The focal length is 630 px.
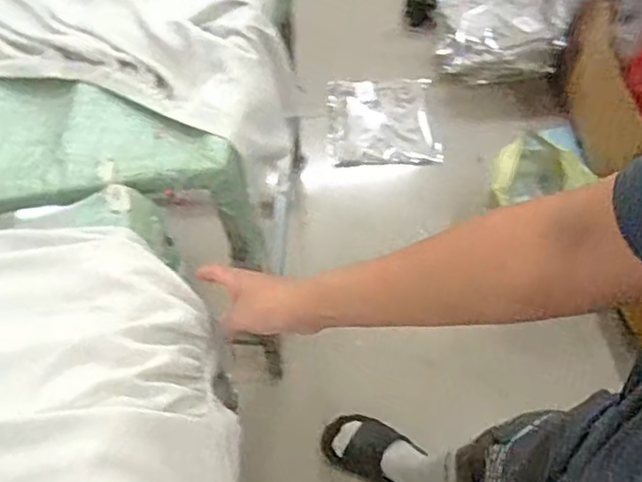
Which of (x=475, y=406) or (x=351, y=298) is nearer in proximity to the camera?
(x=351, y=298)

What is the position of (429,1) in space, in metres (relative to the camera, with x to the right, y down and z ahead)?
(0.303, -0.671, 1.760)

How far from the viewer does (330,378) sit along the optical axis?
132.4 cm

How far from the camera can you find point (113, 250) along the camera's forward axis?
2.035ft

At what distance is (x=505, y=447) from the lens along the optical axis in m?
0.67

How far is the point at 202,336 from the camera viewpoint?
0.62 meters

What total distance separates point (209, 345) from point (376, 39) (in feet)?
4.37

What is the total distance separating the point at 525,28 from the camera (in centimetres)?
161.0

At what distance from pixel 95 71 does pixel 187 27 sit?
137 millimetres

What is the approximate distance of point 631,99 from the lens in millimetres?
1298

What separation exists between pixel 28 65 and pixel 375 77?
1013 millimetres

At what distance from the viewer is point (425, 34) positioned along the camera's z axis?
1753 mm

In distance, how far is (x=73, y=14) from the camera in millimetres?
938

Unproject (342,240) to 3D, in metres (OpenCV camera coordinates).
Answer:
(0.060, -0.001, 1.761)

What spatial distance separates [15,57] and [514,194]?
3.177 feet

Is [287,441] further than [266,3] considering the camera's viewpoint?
Yes

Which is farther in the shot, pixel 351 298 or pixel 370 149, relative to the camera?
pixel 370 149

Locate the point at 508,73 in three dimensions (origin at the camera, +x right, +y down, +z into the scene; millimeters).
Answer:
(499, -443, 1669)

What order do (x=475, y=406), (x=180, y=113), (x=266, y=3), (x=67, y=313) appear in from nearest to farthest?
(x=67, y=313), (x=180, y=113), (x=266, y=3), (x=475, y=406)

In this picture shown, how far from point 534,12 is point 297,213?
812 mm

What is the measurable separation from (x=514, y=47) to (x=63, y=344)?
1.39 m

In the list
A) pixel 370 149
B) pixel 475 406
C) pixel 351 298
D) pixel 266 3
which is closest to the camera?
pixel 351 298

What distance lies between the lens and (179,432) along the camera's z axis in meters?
0.55
